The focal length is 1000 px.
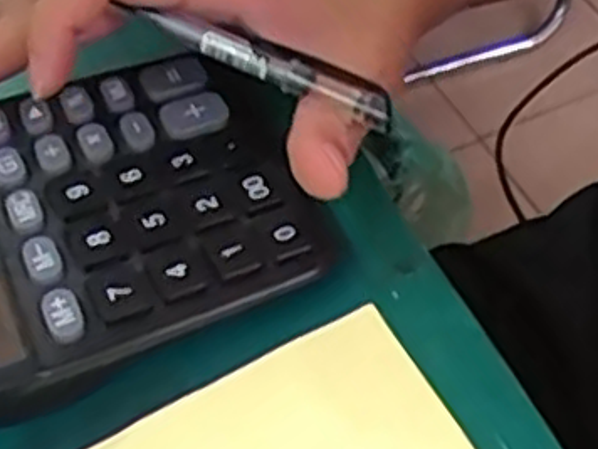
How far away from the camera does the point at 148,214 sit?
1.031 feet

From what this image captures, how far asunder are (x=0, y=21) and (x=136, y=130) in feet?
0.182

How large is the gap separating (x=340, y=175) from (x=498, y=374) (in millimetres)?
73

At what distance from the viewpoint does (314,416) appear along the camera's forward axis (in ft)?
0.955

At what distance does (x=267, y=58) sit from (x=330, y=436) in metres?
0.113

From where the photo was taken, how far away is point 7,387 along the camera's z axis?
27.9cm

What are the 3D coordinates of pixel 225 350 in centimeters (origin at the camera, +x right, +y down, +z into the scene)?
(-2.1, 3.6, 30.4)

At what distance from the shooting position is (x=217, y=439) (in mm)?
290

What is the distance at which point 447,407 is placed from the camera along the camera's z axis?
0.286 metres

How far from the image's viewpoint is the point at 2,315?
0.957ft

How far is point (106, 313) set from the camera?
29.1 cm

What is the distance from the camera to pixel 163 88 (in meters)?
0.354

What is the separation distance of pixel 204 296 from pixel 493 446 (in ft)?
0.300

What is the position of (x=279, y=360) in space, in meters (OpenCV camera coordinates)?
(-0.005, 0.039, 0.301)

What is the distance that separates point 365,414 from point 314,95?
96 mm

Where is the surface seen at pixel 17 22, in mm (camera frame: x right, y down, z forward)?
(-91, -66, 331)

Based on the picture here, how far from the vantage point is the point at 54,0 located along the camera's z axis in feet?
0.996
